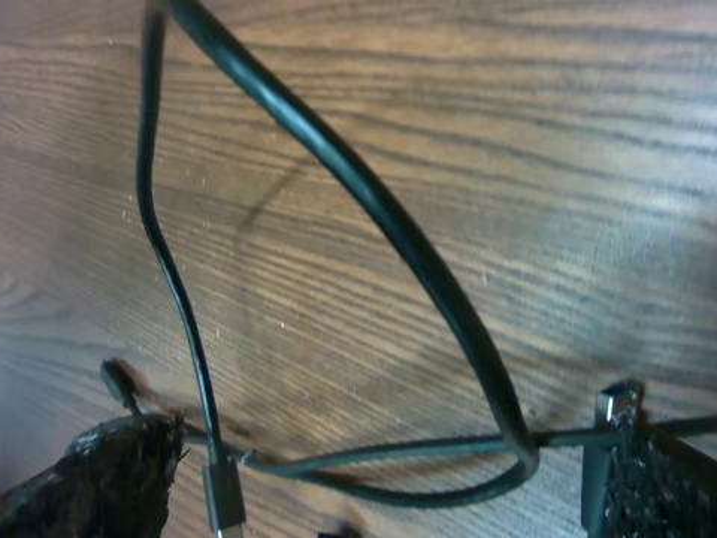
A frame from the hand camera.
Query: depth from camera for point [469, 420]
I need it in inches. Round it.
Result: 6 inches
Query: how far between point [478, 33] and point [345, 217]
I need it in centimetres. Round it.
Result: 8 centimetres
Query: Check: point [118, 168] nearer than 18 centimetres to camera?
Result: no
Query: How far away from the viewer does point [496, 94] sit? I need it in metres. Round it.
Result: 0.14 metres
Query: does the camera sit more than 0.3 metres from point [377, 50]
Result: no
